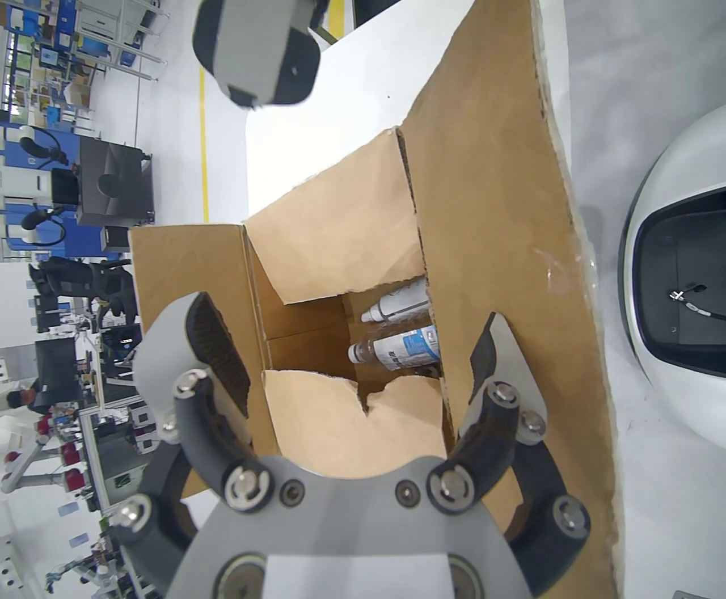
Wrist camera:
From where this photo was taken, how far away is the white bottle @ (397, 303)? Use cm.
36.1 cm.
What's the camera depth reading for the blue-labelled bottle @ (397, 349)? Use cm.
33.7 cm.
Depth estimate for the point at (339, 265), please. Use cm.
28.5 cm.
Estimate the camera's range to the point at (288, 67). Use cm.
10.8 cm.
